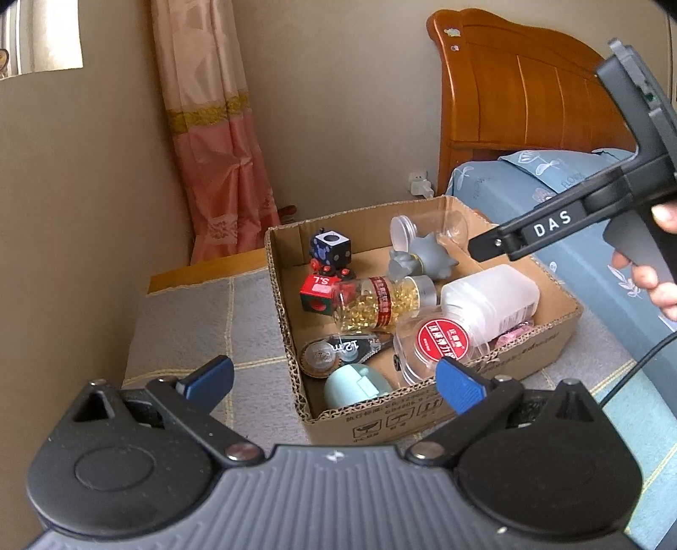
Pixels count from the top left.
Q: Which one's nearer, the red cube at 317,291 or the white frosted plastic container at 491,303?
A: The closer one is the white frosted plastic container.
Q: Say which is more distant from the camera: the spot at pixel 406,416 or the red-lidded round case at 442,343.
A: It's the red-lidded round case at 442,343.
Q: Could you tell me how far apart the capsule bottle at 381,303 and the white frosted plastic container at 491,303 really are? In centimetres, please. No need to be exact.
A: Best guess: 10 centimetres.
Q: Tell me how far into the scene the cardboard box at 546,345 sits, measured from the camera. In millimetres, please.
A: I'd estimate 218 millimetres.
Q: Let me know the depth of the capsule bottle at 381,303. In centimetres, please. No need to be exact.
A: Approximately 27 centimetres.
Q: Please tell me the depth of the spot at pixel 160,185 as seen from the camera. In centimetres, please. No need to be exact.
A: Roughly 64 centimetres from the viewpoint.
